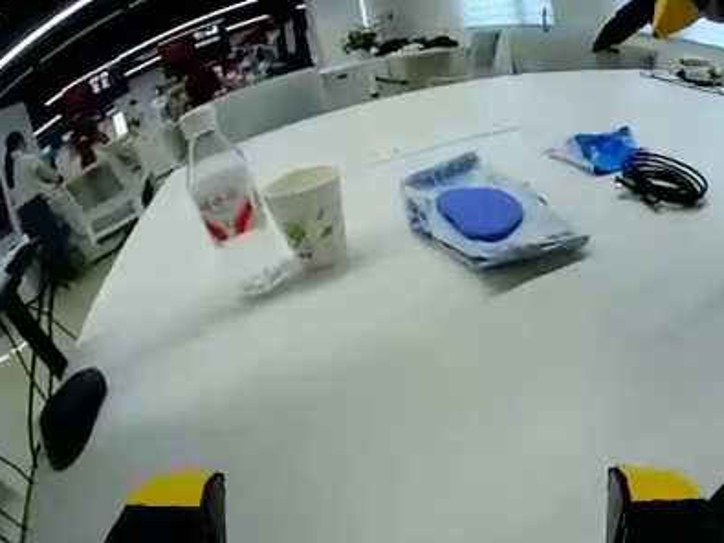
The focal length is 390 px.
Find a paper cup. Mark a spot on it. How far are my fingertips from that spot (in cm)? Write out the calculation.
Where the fingertips would meet: pixel (408, 454), depth ≈ 12.4 cm
Paper cup: pixel (301, 199), depth ≈ 30.6 cm
Forward = object depth − fingertip depth = 30.6 − 12.4 = 18.2 cm
Right of the fingertips ≈ -9.3 cm
Down from the fingertips ≈ -13.9 cm
Distance = √(forward² + right² + down²) = √(18.2² + (-9.3)² + (-13.9)²) = 24.7 cm
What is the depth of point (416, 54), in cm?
292.0
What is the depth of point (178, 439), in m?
0.22
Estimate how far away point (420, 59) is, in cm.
323.0
